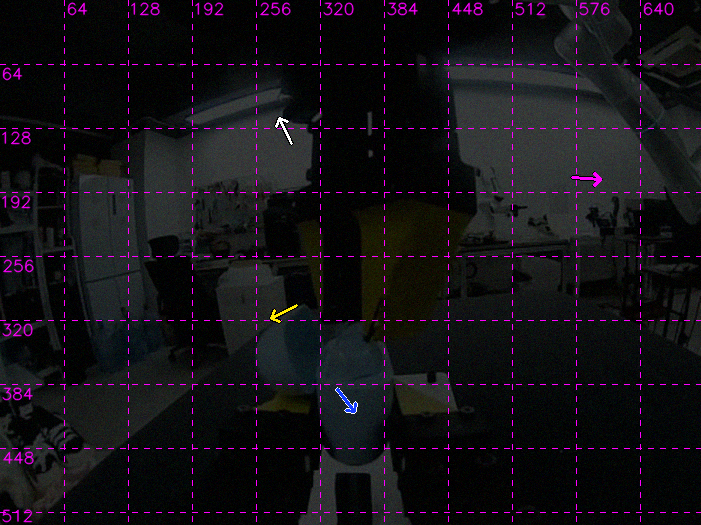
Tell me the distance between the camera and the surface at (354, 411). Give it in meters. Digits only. 0.08
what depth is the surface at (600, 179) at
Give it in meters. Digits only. 2.53
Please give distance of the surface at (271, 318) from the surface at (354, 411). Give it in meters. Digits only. 2.25
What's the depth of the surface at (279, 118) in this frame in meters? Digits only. 3.21
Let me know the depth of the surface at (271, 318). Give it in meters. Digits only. 2.22
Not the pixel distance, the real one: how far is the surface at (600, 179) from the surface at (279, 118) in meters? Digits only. 3.83
